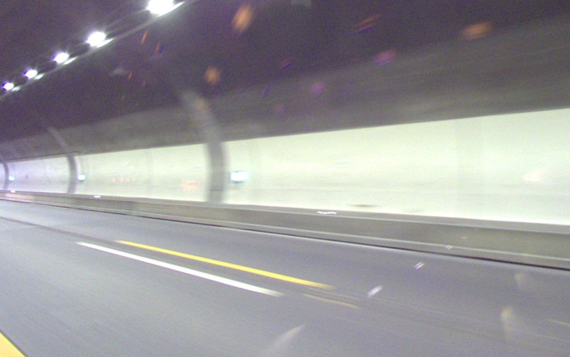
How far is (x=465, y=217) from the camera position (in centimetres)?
1212

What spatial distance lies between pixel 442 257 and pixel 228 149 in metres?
14.2

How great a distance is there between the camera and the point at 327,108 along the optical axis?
49.3 ft

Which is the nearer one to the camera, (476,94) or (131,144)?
(476,94)

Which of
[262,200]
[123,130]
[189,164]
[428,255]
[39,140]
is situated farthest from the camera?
[39,140]

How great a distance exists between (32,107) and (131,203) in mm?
10445

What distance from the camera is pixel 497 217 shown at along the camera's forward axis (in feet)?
37.7

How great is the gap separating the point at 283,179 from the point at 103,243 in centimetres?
786

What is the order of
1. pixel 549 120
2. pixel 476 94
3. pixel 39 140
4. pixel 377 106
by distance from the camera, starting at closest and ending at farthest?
pixel 549 120
pixel 476 94
pixel 377 106
pixel 39 140

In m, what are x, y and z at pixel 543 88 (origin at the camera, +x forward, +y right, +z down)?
(10.18, 6.62, -2.23)

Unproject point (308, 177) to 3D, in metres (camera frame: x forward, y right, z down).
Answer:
(16.85, 0.96, -0.07)

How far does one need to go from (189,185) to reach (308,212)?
888 centimetres

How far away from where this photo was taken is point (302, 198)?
1698 centimetres

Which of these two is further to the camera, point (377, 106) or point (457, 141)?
point (377, 106)

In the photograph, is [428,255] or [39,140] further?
[39,140]

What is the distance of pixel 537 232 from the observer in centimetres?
1068

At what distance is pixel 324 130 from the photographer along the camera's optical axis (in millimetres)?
15625

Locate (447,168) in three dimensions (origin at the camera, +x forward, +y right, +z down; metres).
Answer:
(12.62, 5.07, -0.30)

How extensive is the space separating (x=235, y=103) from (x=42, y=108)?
1890 centimetres

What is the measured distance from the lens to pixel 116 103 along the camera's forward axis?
23.8 m

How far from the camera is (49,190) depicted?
38.8m

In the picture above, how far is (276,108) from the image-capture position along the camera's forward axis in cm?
1659

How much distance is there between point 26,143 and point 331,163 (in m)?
33.1
